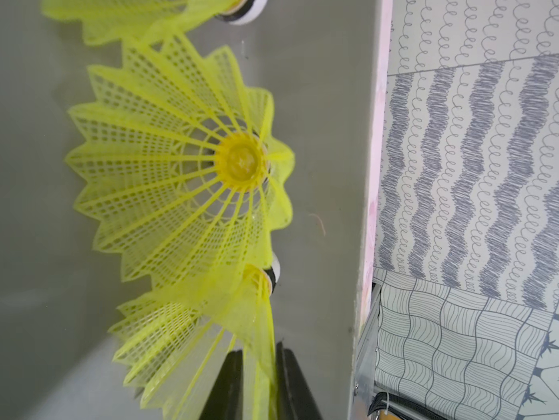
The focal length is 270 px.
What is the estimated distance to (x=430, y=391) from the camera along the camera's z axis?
62.6cm

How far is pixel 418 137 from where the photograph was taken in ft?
1.581

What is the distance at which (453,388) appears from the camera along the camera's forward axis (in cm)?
59.5

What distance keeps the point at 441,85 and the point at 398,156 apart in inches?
4.60

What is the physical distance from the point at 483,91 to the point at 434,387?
0.568 m

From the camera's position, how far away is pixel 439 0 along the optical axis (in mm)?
415

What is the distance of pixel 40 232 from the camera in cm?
6.9

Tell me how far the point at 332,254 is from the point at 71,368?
116 millimetres

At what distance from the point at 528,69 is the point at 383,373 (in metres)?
0.629

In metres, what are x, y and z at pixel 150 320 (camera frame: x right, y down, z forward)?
(-0.050, 0.040, 0.100)

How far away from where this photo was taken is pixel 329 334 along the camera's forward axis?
158 millimetres

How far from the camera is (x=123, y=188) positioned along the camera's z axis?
8.5cm

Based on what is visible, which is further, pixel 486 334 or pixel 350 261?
pixel 486 334

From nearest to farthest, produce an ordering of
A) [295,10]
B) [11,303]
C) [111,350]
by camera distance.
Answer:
[11,303], [111,350], [295,10]

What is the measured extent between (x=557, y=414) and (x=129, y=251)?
0.755 meters

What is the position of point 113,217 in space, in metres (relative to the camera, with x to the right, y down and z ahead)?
(-0.054, 0.002, 0.084)

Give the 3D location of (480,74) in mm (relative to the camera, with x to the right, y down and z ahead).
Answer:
(289, -184, 417)

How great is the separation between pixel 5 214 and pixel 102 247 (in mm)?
26

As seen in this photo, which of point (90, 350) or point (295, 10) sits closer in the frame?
point (90, 350)

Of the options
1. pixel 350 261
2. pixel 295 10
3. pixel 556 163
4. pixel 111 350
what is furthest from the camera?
pixel 556 163

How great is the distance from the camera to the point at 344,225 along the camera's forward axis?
13.6 cm

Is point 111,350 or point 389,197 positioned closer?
point 111,350

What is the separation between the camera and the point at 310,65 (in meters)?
0.122
